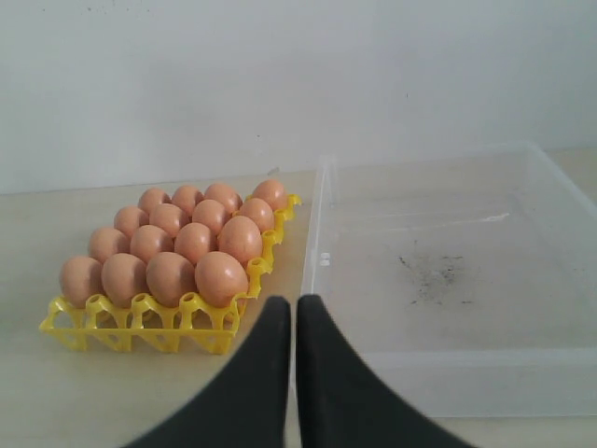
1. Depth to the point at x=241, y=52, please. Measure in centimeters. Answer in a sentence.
It's roughly 63.4 cm from the lens.
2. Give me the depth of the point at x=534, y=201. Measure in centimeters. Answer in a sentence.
I'd say 51.1 cm.
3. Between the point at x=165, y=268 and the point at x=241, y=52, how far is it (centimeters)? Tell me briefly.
Roughly 34.7 cm in a straight line.
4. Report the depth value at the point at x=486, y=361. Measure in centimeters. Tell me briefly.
Maybe 28.2 cm.
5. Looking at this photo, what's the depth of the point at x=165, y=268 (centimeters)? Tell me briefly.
Close to 41.7 cm.
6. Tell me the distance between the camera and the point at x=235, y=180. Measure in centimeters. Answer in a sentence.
That's 73.2 cm.
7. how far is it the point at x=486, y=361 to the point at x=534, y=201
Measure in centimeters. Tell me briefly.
29.0 cm
